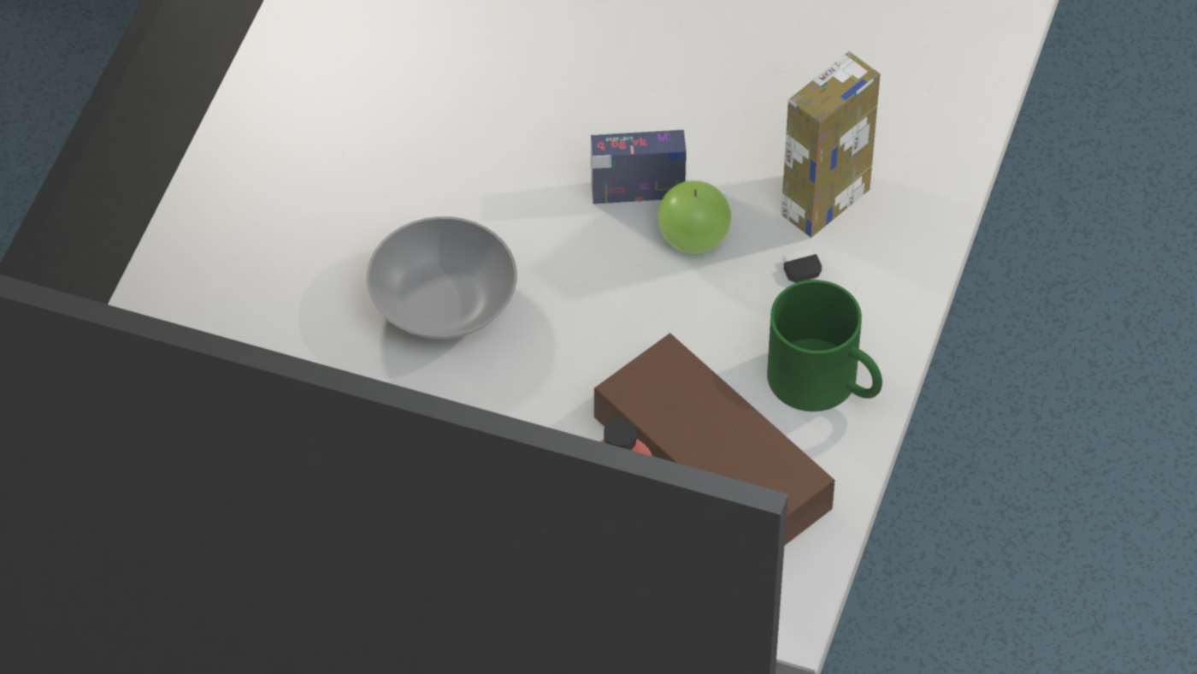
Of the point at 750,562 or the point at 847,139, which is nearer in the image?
the point at 750,562

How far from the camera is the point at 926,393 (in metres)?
4.743

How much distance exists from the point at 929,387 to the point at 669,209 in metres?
1.050

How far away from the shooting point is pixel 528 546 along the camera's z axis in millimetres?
3098

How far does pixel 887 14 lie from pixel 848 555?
0.665m

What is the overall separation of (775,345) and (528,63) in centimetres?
48.2

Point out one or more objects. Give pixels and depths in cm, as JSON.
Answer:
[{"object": "mug", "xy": [817, 347], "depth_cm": 373.9}, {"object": "box", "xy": [829, 144], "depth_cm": 372.2}]

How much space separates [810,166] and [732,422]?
0.913ft

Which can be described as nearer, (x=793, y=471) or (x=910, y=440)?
(x=793, y=471)

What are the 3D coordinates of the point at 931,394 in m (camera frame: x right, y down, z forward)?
(0.408, 0.071, 4.742)

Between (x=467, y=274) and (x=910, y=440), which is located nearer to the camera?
(x=467, y=274)

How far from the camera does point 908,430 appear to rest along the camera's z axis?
15.455 feet

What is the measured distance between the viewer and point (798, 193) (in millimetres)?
3786

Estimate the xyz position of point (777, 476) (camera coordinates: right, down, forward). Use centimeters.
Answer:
(16.6, 13.0, 359.4)

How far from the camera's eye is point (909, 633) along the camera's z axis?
14.896ft

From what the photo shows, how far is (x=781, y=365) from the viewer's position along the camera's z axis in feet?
12.017

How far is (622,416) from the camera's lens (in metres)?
3.639

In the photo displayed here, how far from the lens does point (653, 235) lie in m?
3.824
